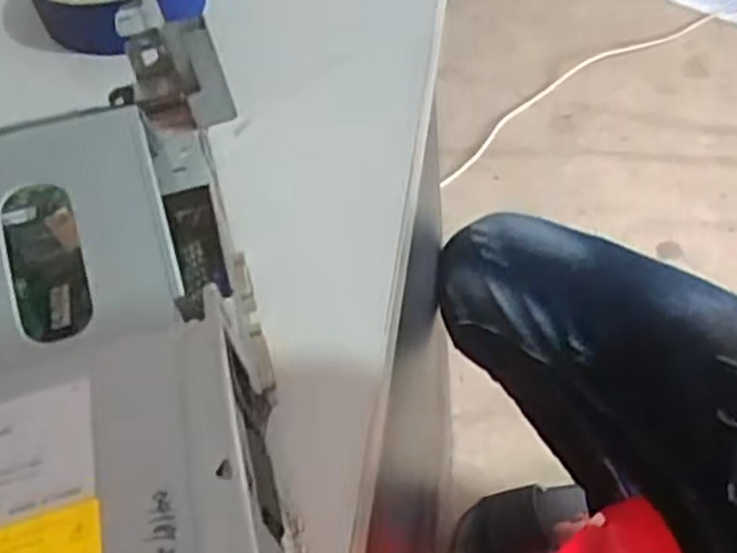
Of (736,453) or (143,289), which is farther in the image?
(736,453)

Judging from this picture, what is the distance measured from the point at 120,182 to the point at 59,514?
5.04 inches

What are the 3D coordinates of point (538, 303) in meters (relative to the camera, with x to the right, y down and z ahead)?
(0.131, 0.021, 0.579)

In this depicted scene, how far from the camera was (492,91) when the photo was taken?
1496 millimetres

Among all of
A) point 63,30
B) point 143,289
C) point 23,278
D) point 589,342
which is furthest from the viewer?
point 589,342

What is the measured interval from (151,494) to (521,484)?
86.9cm

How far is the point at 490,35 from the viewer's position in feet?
5.147

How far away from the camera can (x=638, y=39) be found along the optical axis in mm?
1555

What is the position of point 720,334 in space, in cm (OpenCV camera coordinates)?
(24.3, 4.0, 50.8)

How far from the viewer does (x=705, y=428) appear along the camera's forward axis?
1.602 feet

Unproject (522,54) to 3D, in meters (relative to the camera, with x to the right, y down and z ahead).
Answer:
(0.318, -0.456, 1.541)

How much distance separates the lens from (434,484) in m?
0.992

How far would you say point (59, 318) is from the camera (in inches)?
13.45

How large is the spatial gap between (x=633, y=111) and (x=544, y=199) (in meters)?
0.294

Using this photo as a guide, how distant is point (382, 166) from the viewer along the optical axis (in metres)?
0.464

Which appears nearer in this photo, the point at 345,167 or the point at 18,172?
the point at 18,172

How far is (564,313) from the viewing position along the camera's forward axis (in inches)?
22.32

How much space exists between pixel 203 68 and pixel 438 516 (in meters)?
0.786

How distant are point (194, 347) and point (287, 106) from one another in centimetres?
21.7

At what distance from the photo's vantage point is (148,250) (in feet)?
0.946

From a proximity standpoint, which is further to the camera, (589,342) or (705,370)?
(589,342)

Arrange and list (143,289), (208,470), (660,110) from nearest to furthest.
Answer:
(208,470), (143,289), (660,110)

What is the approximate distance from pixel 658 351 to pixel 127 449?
0.405m
